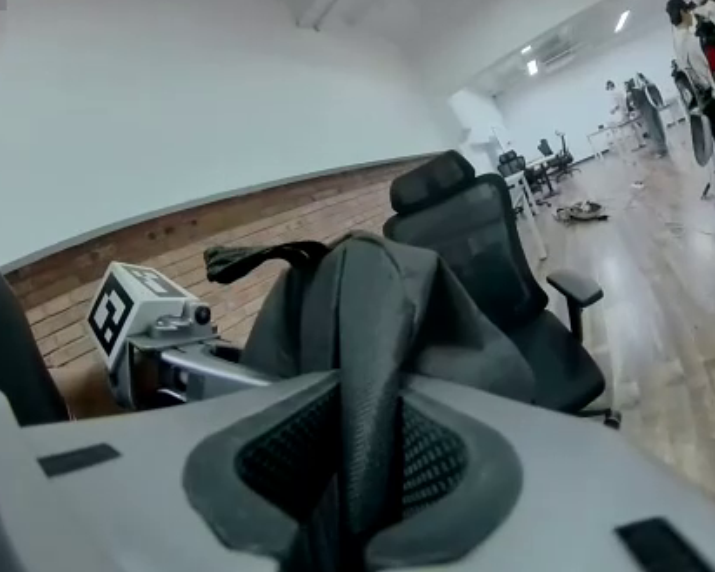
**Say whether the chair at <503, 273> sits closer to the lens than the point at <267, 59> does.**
yes

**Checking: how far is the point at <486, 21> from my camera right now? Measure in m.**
1.784

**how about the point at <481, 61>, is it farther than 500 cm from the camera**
no

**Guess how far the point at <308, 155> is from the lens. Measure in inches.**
52.1

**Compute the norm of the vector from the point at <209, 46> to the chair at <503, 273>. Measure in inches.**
72.7

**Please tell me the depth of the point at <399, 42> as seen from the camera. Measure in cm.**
232.1

